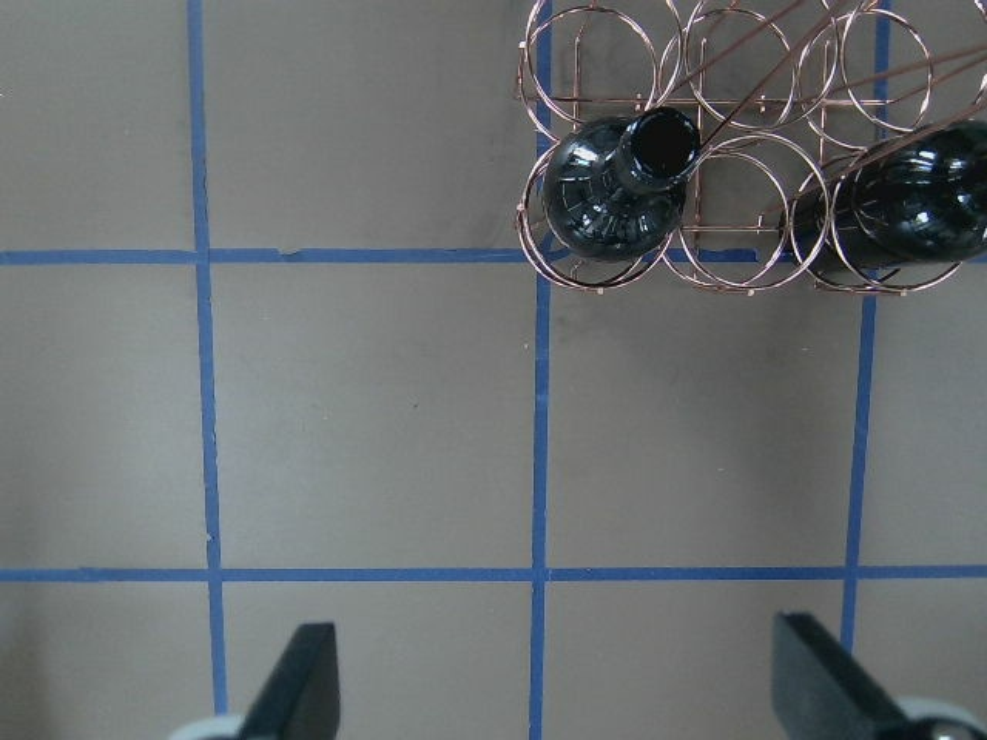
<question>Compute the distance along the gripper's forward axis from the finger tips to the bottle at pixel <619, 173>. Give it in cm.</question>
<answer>13.9</answer>
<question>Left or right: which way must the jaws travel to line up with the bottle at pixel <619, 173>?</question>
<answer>right</answer>
